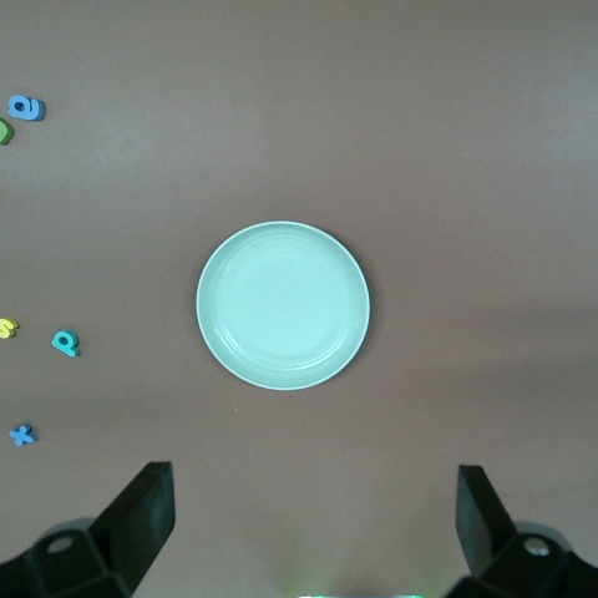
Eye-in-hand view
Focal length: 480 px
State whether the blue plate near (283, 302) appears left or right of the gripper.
Left
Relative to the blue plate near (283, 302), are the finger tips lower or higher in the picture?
Lower
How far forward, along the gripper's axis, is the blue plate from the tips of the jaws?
41.5 centimetres
